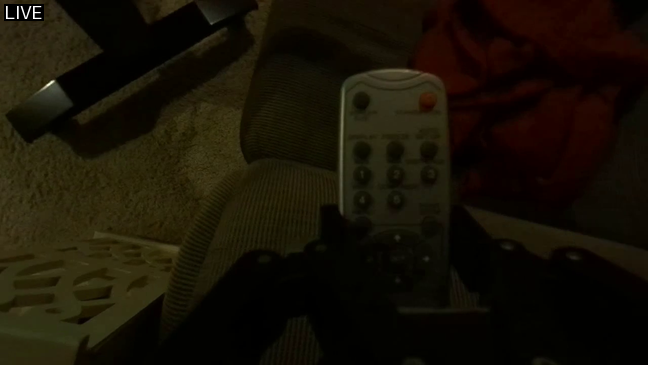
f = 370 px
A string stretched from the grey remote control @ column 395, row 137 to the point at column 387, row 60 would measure 535 mm.
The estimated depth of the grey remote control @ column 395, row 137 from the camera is 157 mm.
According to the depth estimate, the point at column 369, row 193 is 155 mm from the camera.
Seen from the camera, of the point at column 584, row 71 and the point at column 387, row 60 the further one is the point at column 387, row 60.
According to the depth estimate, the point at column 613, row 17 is 527 mm from the camera.
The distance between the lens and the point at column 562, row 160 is 581 mm.
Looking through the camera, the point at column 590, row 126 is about 556 mm away.
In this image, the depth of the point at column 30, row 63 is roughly 962 mm.
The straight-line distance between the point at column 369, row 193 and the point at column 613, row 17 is 589 mm.
